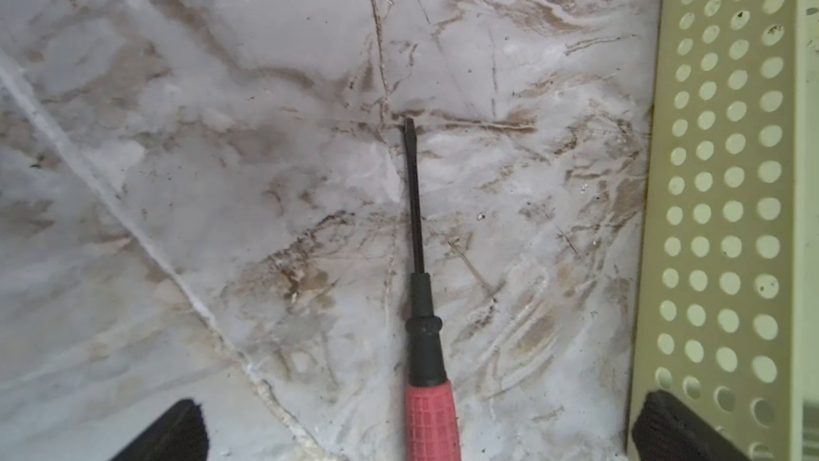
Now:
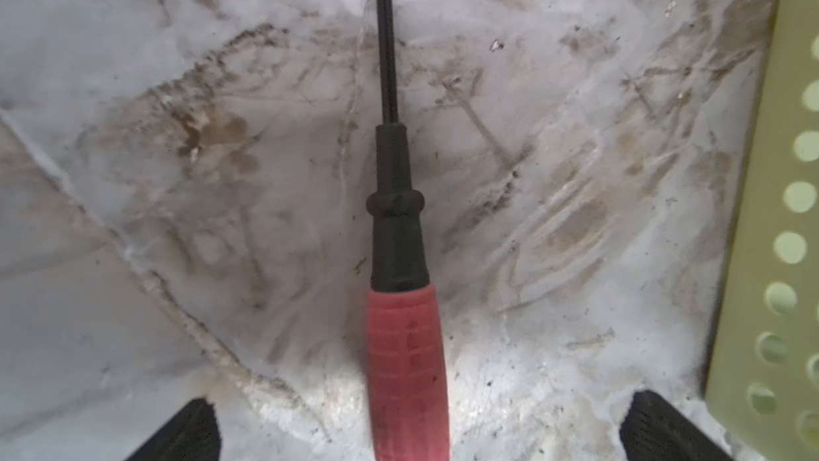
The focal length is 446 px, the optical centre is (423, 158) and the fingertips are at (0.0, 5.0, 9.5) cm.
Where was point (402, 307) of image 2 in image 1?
[432, 393]
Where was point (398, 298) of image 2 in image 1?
[429, 387]
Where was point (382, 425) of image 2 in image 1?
out of view
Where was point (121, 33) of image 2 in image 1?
[253, 221]
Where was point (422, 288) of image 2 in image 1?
[443, 381]
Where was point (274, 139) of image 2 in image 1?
[344, 284]
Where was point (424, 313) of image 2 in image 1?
[445, 397]
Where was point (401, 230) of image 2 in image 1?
[432, 341]
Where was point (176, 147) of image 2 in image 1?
[283, 293]
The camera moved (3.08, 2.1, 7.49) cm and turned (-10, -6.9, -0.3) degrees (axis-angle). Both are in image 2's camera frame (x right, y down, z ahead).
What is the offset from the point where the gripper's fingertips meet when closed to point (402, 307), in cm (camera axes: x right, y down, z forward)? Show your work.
In image 1: (432, 393)
Lens distortion: small
Corrected for the turn = (432, 393) rotated by (10, 6.9, 0.3) degrees = (483, 303)
Disparity in x = 483 − 402 = 81 px
Pixels from centre = 483 − 423 = 60 px
Depth = (focal length × move right − pixels from centre × move ahead) / disparity = (446 × 3.08 − 60 × 7.49) / 81 = (1373.68 − 449.4) / 81 = 924.28 / 81 = 11.4 cm
Right of the camera ≈ -0.5 cm
Down from the camera ≈ 3.6 cm
From the fingertips = (right, down, depth) − fingertips = (-0.5, 3.6, 11.4) − (0.0, 5.0, 9.5) = (-0.5, -1.4, 1.9) cm
Between the fingers? no
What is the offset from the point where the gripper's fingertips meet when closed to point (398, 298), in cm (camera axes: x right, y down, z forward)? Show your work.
In image 1: (429, 387)
Lens distortion: small
Corrected for the turn = (429, 387) rotated by (10, 6.9, 0.3) degrees = (480, 297)
Disparity in x = 480 − 398 = 82 px
Pixels from centre = 480 − 423 = 57 px
Depth = (focal length × move right − pixels from centre × move ahead) / disparity = (446 × 3.08 − 57 × 7.49) / 82 = (1373.68 − 426.93) / 82 = 946.75 / 82 = 11.5 cm
Right of the camera ≈ -0.6 cm
Down from the camera ≈ 3.4 cm
From the fingertips = (right, down, depth) − fingertips = (-0.6, 3.4, 11.5) − (0.0, 5.0, 9.5) = (-0.6, -1.6, 2.0) cm
Between the fingers? no
